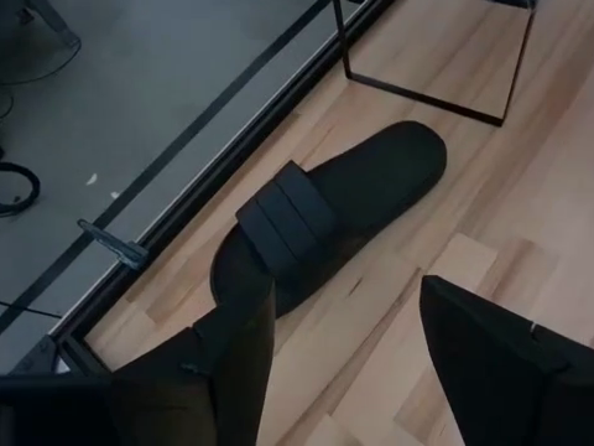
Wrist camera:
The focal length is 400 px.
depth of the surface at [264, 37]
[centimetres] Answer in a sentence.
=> The surface at [264, 37] is at a depth of 203.7cm.
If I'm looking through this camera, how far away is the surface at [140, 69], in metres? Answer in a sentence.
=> Seen from the camera, the surface at [140, 69] lies at a depth of 2.134m.
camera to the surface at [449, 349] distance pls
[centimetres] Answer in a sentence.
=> From the viewpoint of this photo, the surface at [449, 349] is 8.6cm away.
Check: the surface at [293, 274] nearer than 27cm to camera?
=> No
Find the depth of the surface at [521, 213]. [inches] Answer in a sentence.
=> Relative to the camera, the surface at [521, 213] sits at a depth of 14.8in.
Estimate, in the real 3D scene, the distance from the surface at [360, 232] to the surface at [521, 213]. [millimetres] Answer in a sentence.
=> Going straight from the surface at [360, 232] to the surface at [521, 213] covers 157mm.
